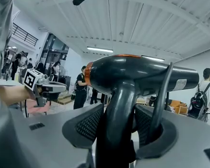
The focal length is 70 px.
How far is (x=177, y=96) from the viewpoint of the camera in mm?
2518

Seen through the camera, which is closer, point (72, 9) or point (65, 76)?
point (72, 9)

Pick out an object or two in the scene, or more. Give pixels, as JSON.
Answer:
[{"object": "cord", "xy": [162, 94]}]

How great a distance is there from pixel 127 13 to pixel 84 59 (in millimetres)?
4344

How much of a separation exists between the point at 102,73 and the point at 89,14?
88.67 inches

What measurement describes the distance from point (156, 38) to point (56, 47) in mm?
7809

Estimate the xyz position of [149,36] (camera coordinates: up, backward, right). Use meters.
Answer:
(1.496, -1.694, 1.367)

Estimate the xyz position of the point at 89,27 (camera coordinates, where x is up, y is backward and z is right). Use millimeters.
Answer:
(1832, -1983, -619)

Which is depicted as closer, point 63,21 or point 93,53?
point 63,21

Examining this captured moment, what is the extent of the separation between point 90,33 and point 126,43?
1464 mm

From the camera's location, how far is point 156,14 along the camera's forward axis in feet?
2.817

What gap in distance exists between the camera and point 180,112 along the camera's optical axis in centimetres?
181.1

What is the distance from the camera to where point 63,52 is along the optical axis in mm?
5646

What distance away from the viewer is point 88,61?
16.312ft

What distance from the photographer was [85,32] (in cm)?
229.8

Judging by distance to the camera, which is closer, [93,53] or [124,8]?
[124,8]

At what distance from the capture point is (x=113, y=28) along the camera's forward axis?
73.10 inches

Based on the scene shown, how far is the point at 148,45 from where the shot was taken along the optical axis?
222.3 centimetres
